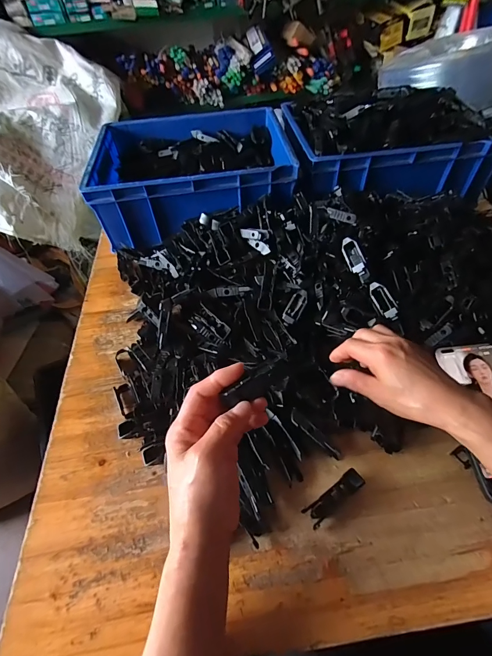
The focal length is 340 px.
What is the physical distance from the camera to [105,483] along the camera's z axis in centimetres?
35.4

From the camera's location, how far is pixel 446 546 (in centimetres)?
30.3

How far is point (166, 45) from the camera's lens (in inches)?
70.45

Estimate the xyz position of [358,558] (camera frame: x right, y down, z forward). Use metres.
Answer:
(0.101, 0.207, 0.301)

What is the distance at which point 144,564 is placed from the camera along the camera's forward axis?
309 mm

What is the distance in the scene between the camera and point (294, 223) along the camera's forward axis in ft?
1.545

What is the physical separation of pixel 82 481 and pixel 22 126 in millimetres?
1439

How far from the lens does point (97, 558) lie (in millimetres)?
311

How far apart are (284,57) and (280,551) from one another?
7.121ft

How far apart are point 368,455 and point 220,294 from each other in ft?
0.889

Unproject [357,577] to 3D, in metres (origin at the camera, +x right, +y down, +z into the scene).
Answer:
(0.097, 0.217, 0.291)

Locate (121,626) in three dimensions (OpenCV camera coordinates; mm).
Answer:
(-104, 250, 281)

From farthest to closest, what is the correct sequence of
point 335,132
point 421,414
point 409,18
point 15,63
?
point 409,18 > point 15,63 > point 335,132 > point 421,414

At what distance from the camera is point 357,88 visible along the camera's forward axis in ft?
6.040

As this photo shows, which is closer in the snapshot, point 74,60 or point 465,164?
point 465,164

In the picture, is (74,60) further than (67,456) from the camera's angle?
Yes

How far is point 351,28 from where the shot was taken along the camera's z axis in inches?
71.51

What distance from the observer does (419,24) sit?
1.712m

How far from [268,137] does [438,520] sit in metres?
0.661

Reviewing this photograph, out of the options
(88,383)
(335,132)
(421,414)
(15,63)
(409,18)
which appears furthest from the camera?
(409,18)

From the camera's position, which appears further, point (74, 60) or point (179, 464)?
point (74, 60)

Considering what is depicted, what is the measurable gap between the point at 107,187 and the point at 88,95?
1.236m

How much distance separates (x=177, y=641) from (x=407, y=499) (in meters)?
0.236
